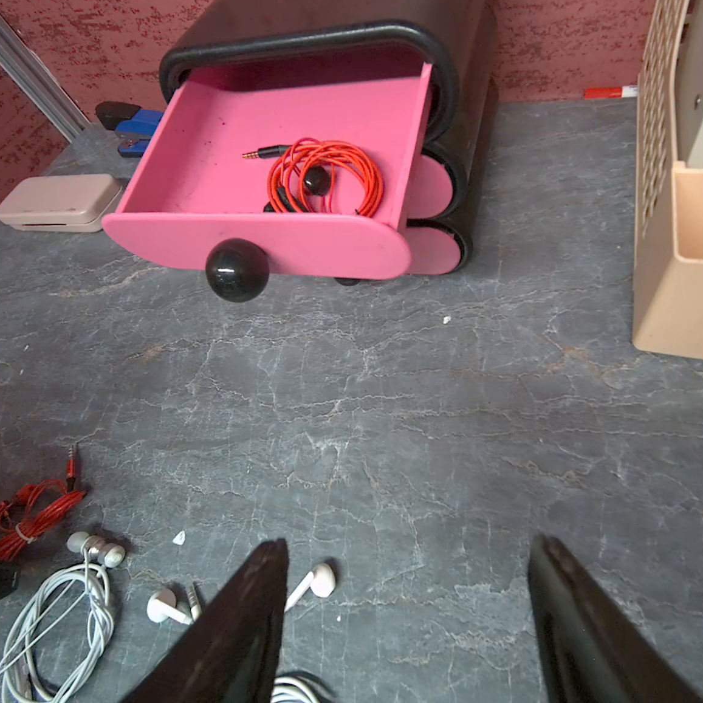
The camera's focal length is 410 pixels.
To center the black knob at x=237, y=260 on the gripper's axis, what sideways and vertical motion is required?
left by 8.2 centimeters, then up by 2.6 centimeters
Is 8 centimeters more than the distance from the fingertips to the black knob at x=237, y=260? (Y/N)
N
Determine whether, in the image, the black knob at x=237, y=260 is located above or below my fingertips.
above
